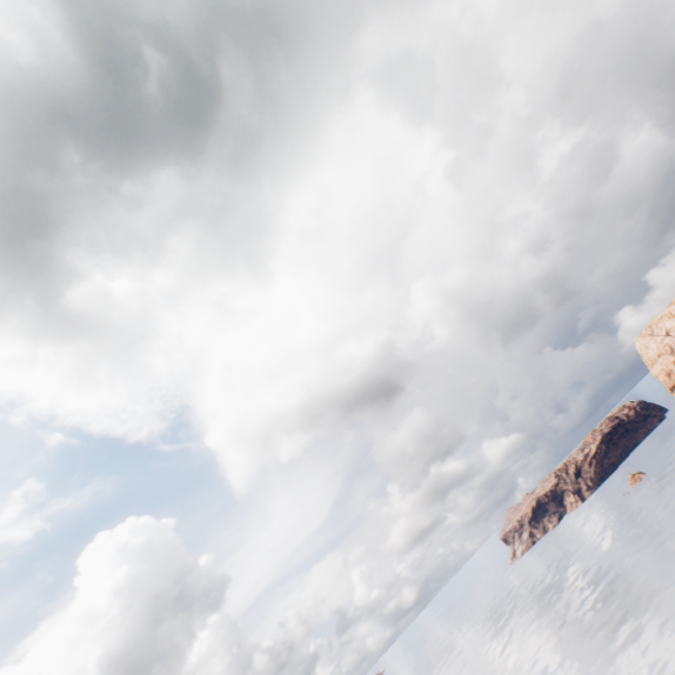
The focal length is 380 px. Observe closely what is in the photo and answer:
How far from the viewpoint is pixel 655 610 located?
5884 centimetres

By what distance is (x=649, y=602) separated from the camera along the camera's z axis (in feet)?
203

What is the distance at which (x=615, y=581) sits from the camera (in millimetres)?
78047

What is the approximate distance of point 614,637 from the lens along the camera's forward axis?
62049mm

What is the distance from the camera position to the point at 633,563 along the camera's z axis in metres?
77.8

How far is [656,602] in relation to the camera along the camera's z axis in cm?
6029

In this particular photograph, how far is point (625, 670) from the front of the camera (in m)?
53.4

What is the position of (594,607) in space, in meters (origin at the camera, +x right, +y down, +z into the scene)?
(52.76, 56.27, 76.61)

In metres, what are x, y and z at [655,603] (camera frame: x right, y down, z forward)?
(51.26, 43.55, 60.31)

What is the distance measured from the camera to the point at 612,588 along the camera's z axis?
76.9m

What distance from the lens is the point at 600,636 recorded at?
65.9m
